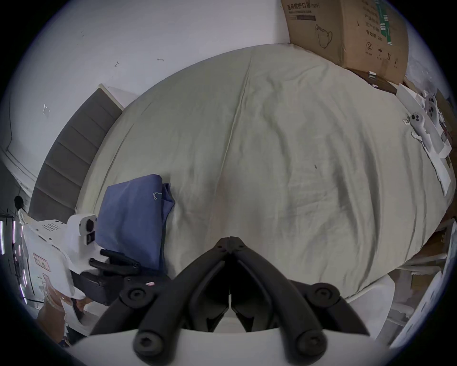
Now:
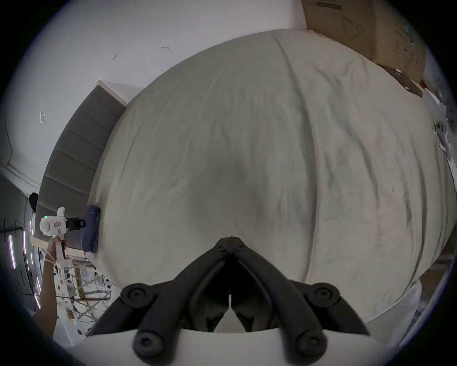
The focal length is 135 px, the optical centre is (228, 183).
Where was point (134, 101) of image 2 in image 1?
[130, 106]
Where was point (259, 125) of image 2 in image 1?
[203, 125]
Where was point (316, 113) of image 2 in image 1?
[247, 111]
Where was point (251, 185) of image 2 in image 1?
[185, 163]
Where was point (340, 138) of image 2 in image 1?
[260, 127]
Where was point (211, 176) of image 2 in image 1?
[165, 160]
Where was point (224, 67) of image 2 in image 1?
[199, 81]
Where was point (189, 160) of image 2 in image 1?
[155, 151]
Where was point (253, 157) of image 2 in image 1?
[191, 146]
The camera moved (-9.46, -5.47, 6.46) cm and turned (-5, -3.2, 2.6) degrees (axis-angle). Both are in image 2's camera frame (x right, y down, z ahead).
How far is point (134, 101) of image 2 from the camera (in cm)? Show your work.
Same point in image 1: (130, 106)
Lens distortion: too large to triangulate
Estimated depth ≈ 68.1 cm
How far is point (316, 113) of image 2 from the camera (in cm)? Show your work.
Same point in image 1: (247, 111)
Lens distortion: too large to triangulate
Estimated depth ≈ 16.4 cm
